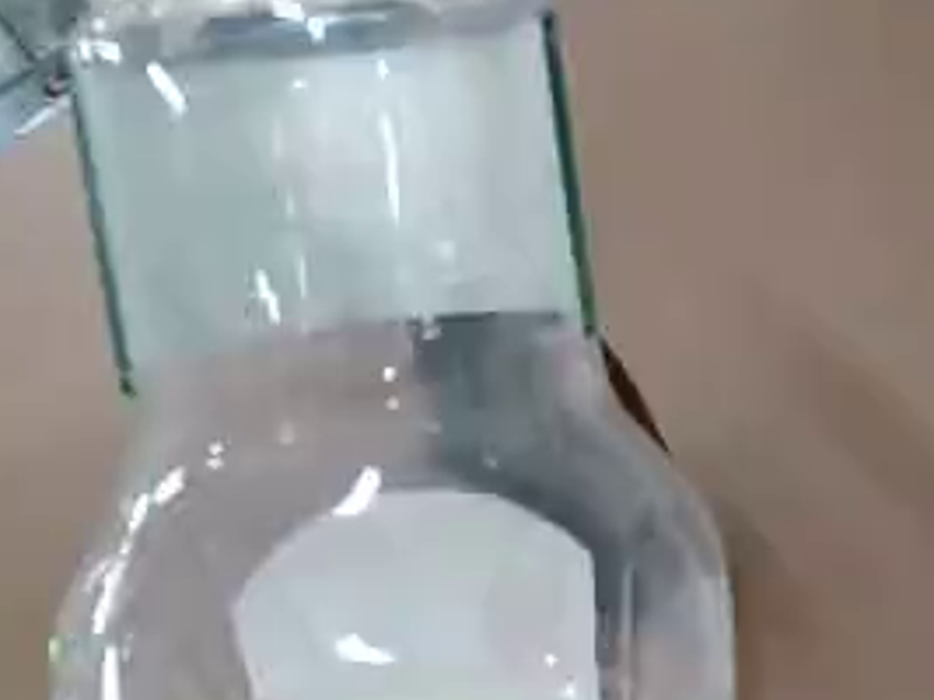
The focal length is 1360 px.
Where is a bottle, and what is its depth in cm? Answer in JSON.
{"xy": [393, 638], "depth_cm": 10.2}
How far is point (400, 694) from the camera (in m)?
0.101
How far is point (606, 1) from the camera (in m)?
1.141
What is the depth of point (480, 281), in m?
0.107
